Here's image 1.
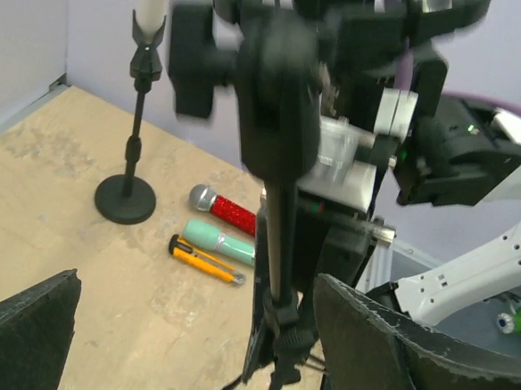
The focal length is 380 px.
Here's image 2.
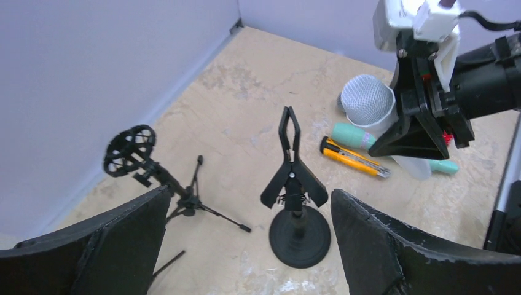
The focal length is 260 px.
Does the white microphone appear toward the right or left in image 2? right
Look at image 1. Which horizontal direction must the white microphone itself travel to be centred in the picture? right
